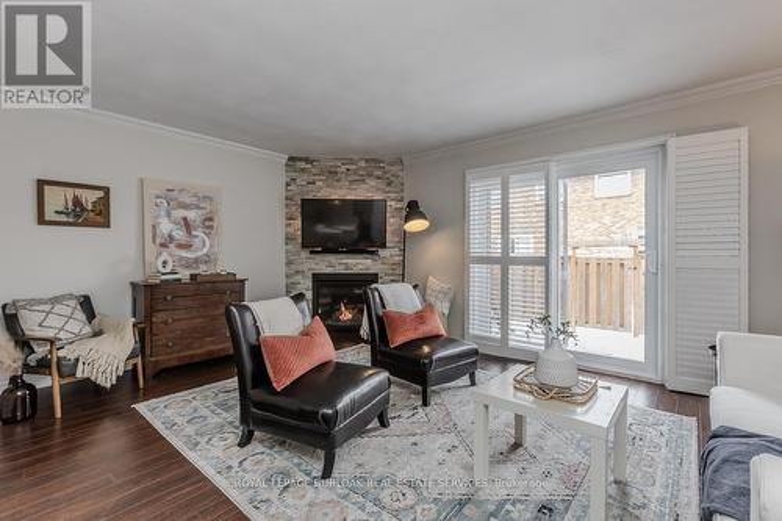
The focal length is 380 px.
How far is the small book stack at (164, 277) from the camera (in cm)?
382.7
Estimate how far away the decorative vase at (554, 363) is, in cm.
201.0
